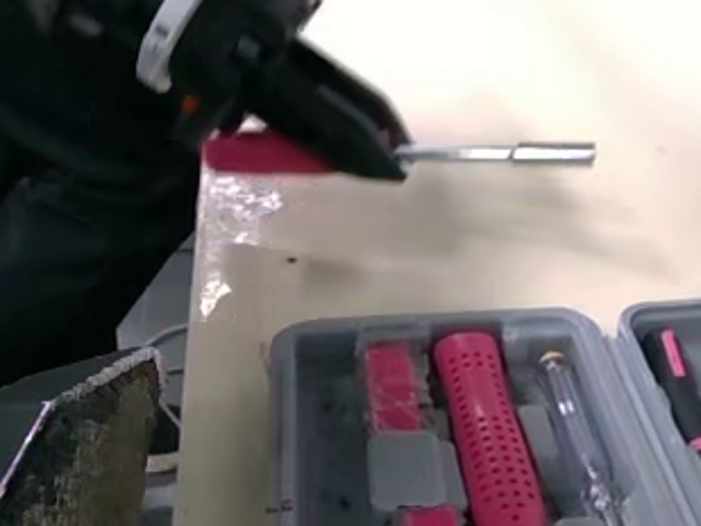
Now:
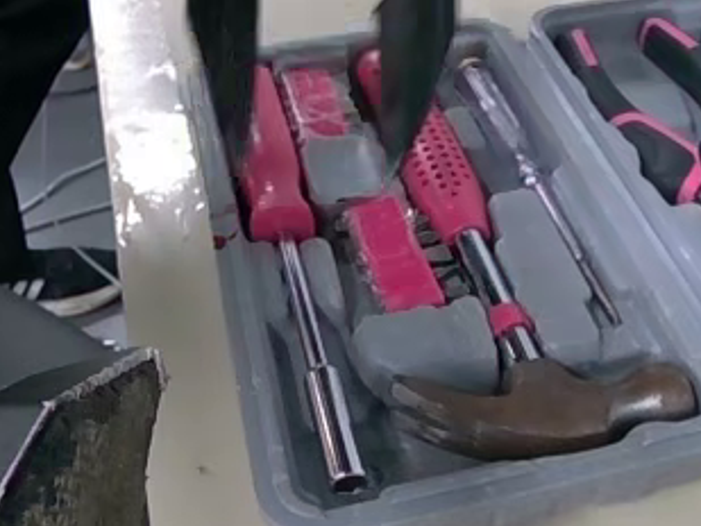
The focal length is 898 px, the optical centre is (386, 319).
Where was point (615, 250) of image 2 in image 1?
out of view
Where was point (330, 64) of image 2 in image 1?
[411, 343]
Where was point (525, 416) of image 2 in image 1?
out of view
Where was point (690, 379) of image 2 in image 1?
out of view
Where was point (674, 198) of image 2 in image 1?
out of view
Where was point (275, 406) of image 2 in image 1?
out of view
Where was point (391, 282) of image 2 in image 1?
out of view
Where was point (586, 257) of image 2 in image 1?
out of view
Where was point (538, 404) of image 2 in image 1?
out of view
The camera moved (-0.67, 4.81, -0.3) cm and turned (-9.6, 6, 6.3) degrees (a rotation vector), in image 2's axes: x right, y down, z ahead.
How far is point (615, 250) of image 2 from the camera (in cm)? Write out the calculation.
Same point in image 1: out of view, so can't triangulate
Depth by eye ≈ 25.5 cm
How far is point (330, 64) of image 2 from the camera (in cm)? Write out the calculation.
Same point in image 1: (411, 343)
Lens distortion: small
Corrected for the turn = (411, 343) rotated by (9.6, -6, -6.3) degrees = (311, 194)
Shift in y = 194 − 64 = 130 px
Pixels from centre = 194 − 319 = -125 px
Depth = (focal length × move down − pixels from centre × move ahead) ÷ shift = (898 × 4.81 − (-125) × (-0.3)) ÷ 130 = (4319.38 − 37.5) ÷ 130 = 4281.88 ÷ 130 = 32.9 cm
